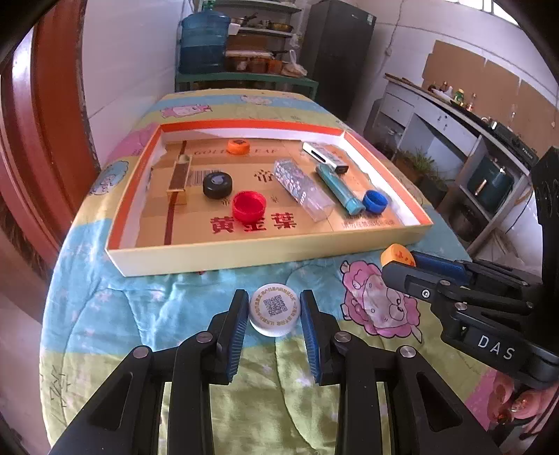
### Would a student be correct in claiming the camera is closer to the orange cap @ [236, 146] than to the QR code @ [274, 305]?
no

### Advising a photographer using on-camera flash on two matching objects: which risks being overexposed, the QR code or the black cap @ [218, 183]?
the QR code

